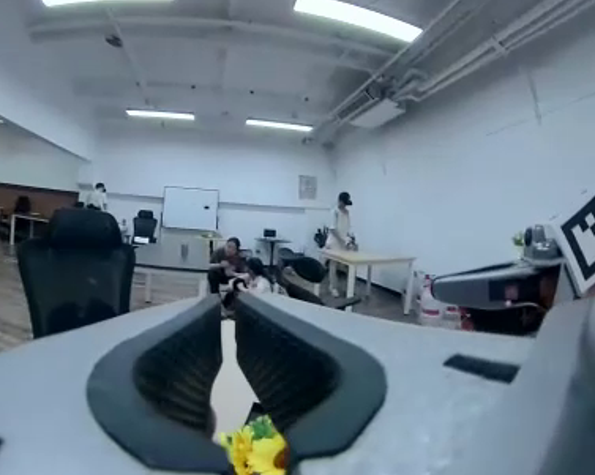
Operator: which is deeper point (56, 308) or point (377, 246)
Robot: That's point (377, 246).
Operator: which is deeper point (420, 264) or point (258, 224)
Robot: That's point (258, 224).
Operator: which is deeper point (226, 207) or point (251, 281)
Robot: That's point (226, 207).
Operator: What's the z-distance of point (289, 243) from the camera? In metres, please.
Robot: Around 5.90 meters.
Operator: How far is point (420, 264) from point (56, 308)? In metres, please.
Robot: Just about 4.22 meters.
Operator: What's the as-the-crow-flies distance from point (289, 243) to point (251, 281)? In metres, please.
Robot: They're about 3.23 meters apart.
